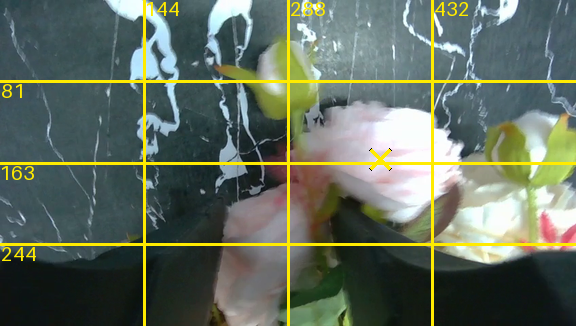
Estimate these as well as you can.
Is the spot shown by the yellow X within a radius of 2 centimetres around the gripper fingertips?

no

